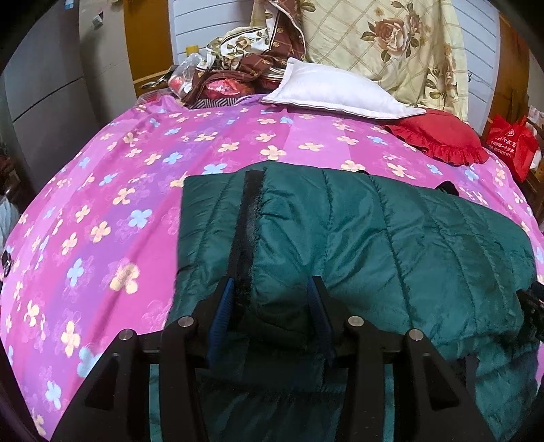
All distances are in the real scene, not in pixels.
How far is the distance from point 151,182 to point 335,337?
32.6cm

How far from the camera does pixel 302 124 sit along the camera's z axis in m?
0.411

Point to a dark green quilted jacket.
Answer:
(391, 231)

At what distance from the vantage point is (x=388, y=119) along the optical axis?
16.36 inches

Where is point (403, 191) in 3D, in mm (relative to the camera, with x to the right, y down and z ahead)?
(106, -30, 144)

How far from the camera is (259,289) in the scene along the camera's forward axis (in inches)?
4.03

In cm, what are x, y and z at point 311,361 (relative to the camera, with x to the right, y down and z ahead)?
(2.1, 7.1, 9.4)

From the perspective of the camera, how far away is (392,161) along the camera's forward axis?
321 mm

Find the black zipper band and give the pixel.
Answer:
[243,231]

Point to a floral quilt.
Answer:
(391, 44)

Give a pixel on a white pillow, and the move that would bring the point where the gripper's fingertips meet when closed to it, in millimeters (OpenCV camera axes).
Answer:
(333,91), offset (158, -389, 311)

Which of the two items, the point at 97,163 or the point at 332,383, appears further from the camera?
the point at 97,163

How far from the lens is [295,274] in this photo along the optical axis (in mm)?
107

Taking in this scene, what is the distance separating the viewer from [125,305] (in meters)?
0.155

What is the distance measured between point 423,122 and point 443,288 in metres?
0.476

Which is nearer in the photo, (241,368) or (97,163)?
(241,368)

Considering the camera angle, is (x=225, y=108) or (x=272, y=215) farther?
(x=225, y=108)

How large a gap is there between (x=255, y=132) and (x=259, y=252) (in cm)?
34.1

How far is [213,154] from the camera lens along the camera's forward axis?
1.076 ft

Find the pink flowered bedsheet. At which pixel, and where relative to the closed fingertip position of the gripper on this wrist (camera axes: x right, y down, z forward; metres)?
(118,204), offset (-0.233, -0.071, 0.123)

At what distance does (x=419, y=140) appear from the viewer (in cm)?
36.8
